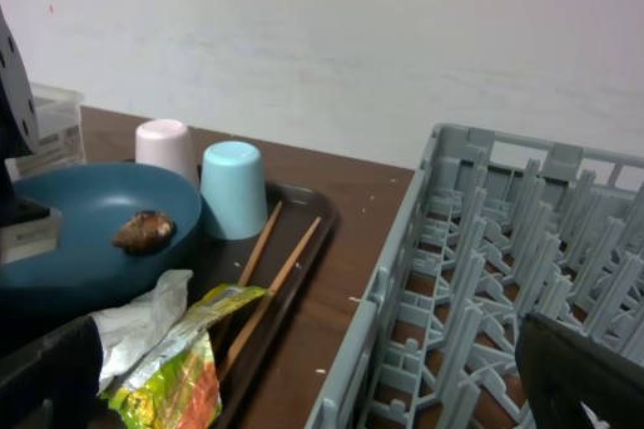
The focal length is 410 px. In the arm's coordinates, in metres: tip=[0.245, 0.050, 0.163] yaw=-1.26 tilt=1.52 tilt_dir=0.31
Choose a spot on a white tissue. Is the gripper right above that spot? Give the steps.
White tissue: pixel (134, 324)
Going straight down, the gripper lands: below the picture
Gap right in the picture ≈ -0.112 m
Gap up in the picture ≈ 0.129 m
Picture right, in the arm's axes = (cos(yaw), sin(yaw)) = (cos(-1.26), sin(-1.26)) = (0.306, -0.952)
Picture up, in the arm's axes = (-sin(yaw), cos(yaw)) = (0.952, 0.306)
Move = gap right × picture right + gap up × picture up = -0.112 × (0.306, -0.952) + 0.129 × (0.952, 0.306) = (0.089, 0.146) m
Goal = tip + move = (0.245, 0.050) + (0.089, 0.146) = (0.334, 0.196) m
Length of the move = √(0.089² + 0.146²) = 0.171 m
Lined up (within 0.02 m)? 0.171 ≥ 0.02, so no
